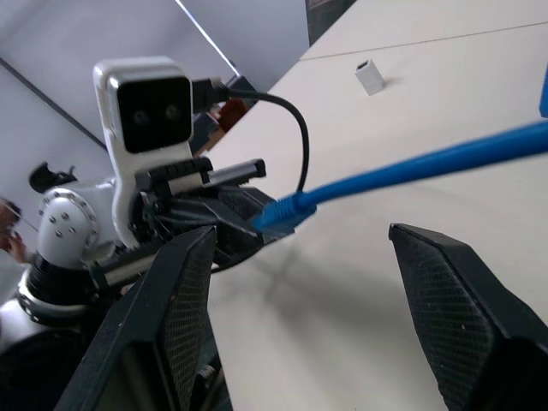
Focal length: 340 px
- Work out how far the spot at pixel x=317, y=252 is from the camera's viewpoint.
- About 274 mm
- Please tell me the depth of the spot at pixel x=284, y=277 as seen from the camera.
- About 279 mm
- Looking at this photo, is the spot at pixel x=164, y=151 or the spot at pixel x=23, y=312 farther from where the picture was taken?
- The spot at pixel x=23, y=312
- Give the depth of the spot at pixel x=466, y=151 relative to the camera.
- About 67 mm
- Find the depth of the spot at pixel x=282, y=216.
- About 113 mm
- what is distance of the spot at pixel x=104, y=95 to the camera
- About 164 mm
